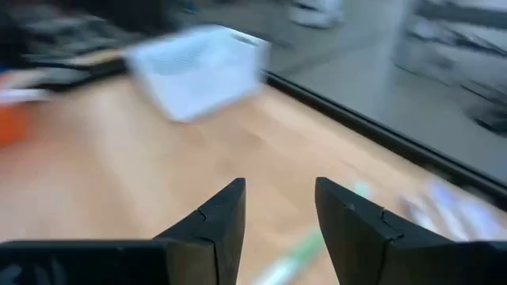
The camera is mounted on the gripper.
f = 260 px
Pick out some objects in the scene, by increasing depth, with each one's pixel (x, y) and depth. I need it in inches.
green marker: [283, 271], 8.7 in
white plastic basket: [192, 74], 14.2 in
orange object: [13, 118], 14.7 in

